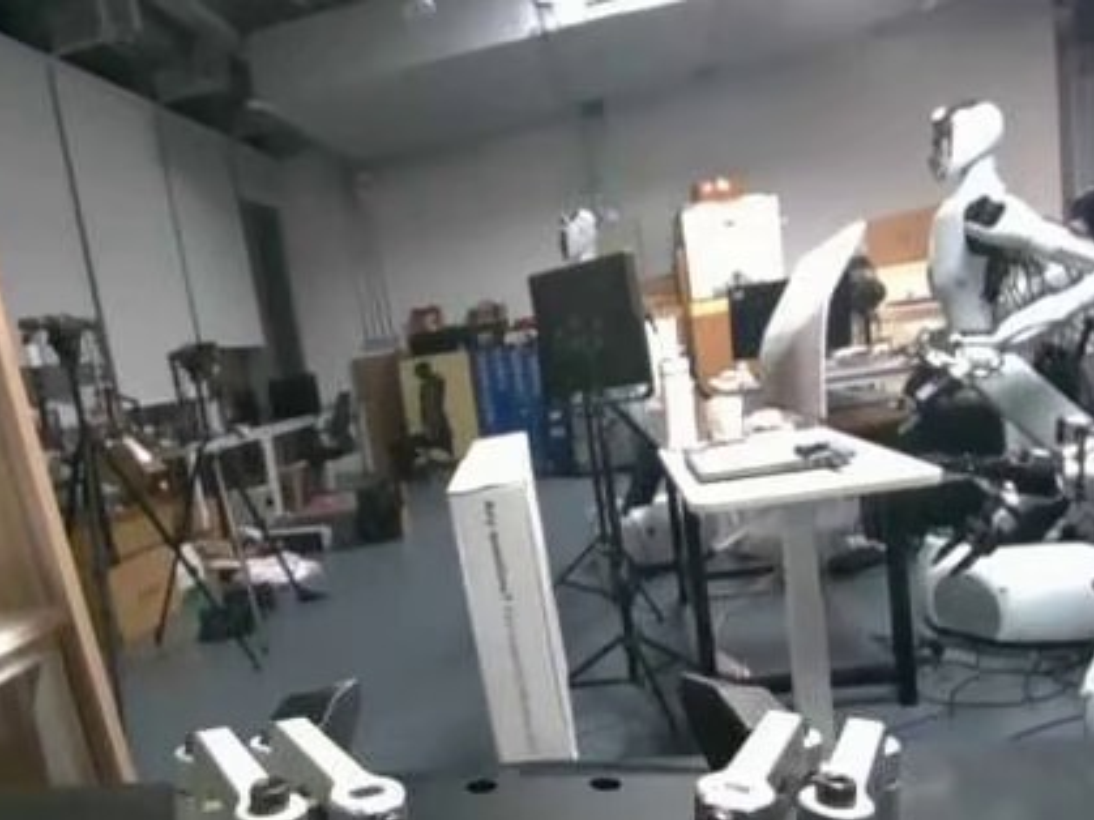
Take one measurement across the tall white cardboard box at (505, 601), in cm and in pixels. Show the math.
Physical size ≈ 12.0 cm
Edges: (469, 608), (552, 594)
Size in the image = √((552 - 469)² + (608 - 594)²) = 84 px
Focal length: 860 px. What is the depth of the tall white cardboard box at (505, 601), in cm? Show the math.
Distance from the camera = focal length · physical size / size in the image = 860 · 12.0 / 84 = 122.9 cm
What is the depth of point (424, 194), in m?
7.24
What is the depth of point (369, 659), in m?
3.29
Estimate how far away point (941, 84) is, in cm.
692.4
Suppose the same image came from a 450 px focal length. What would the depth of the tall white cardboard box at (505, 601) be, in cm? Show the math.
Distance from the camera = focal length · physical size / size in the image = 450 · 12.0 / 84 = 64.3 cm
